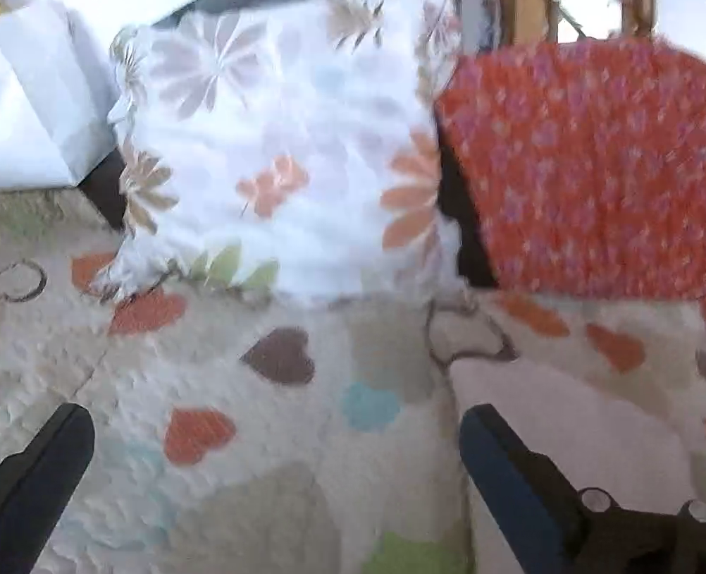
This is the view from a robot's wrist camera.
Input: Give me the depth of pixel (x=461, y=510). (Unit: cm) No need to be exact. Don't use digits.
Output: Twenty-seven centimetres
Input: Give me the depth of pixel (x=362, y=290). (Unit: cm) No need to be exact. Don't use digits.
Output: Forty-nine centimetres
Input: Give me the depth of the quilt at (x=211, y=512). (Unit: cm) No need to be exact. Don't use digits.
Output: Twenty-five centimetres
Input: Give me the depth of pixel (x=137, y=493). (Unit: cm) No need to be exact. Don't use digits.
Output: Twenty-five centimetres
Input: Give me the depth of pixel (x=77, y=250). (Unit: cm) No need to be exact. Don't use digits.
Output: Fifty-two centimetres
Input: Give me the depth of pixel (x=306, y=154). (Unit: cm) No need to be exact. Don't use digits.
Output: Forty-six centimetres
